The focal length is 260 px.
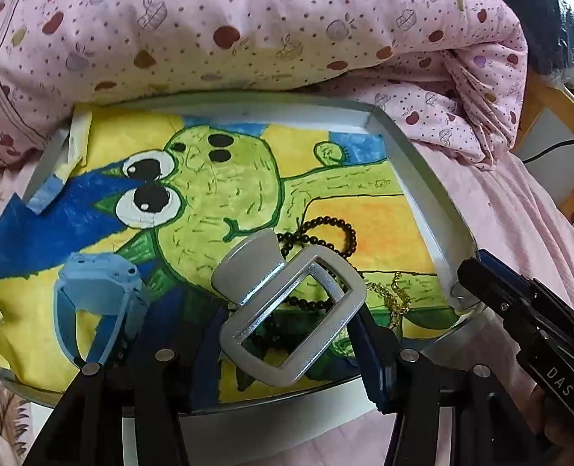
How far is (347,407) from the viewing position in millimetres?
129

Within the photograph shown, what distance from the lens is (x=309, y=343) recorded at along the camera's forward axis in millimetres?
93

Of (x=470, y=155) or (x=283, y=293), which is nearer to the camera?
(x=283, y=293)

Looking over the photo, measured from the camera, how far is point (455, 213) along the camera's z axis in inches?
7.83

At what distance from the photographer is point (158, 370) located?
0.216ft

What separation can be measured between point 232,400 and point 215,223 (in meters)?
0.120

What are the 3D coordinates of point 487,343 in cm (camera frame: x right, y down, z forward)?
(17.4, 9.5, 16.4)

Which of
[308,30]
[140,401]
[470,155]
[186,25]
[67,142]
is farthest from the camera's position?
[470,155]

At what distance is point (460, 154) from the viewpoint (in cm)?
30.2

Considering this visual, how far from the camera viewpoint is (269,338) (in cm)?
14.3

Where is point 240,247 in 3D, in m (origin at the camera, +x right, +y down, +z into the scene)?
(-0.018, 0.006, 0.103)

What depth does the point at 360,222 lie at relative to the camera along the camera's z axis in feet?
0.688

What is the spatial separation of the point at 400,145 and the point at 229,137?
17.8 centimetres

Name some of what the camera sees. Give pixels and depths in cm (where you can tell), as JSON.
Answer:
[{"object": "gold chain", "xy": [394, 299]}, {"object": "black bead bracelet", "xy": [327, 230]}, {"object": "blue watch", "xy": [102, 296], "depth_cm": 11.0}]

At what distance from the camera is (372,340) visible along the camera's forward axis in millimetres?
84

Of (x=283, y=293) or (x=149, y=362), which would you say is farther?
(x=283, y=293)

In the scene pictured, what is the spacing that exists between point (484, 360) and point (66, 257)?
13.34 inches

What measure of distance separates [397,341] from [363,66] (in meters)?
0.233
